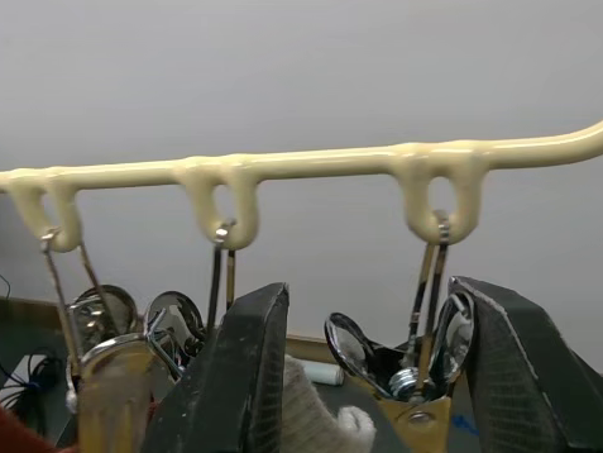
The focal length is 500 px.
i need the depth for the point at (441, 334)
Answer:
10.3 cm.
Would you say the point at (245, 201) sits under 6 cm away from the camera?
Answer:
No.
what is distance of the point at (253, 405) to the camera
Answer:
6.5 cm.
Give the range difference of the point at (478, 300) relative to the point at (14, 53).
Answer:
-75.4 cm.
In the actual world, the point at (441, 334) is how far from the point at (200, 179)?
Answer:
6.9 cm.
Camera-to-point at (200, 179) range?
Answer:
12.5 cm.
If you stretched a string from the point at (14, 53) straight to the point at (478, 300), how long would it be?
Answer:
95.6 cm.
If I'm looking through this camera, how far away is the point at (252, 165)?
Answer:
12.3 cm.
